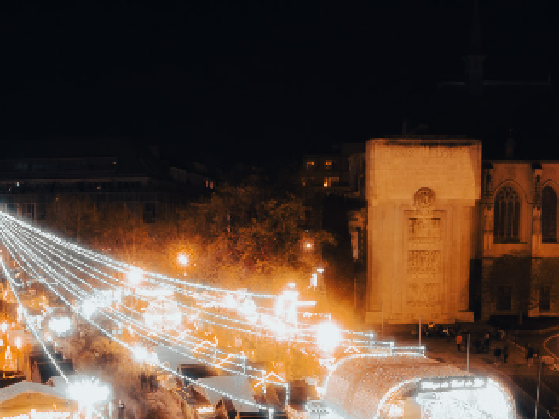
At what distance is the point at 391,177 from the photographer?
151 feet

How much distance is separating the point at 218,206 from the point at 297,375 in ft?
73.7

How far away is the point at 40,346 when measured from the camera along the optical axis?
3109 cm

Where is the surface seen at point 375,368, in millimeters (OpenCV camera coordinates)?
(2953, 4947, 21844)

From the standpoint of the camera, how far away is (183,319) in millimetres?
39164

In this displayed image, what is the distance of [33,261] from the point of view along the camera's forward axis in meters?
51.7

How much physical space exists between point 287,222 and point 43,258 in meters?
18.9

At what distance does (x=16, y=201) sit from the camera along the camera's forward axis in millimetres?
78382

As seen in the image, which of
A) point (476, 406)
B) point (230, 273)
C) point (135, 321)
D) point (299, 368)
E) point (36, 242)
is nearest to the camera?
point (476, 406)

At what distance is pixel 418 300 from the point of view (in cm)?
4641

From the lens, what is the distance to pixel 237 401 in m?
24.7

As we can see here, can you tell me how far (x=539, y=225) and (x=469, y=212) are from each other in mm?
5694

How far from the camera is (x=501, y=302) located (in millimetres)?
48779

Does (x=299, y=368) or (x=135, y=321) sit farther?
(x=135, y=321)

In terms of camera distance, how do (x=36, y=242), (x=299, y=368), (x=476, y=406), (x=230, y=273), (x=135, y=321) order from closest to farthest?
(x=476, y=406) < (x=299, y=368) < (x=135, y=321) < (x=230, y=273) < (x=36, y=242)

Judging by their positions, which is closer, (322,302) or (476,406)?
(476,406)

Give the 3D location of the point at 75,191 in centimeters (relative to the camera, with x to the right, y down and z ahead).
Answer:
(-2206, -167, 7811)

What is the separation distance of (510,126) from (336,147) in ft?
91.4

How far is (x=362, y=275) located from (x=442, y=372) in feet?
87.7

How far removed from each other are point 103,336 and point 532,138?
109ft

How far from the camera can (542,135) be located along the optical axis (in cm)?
5275

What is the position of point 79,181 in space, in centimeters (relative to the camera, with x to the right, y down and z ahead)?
(-2187, -278, 7894)

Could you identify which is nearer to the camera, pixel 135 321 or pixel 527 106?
pixel 135 321
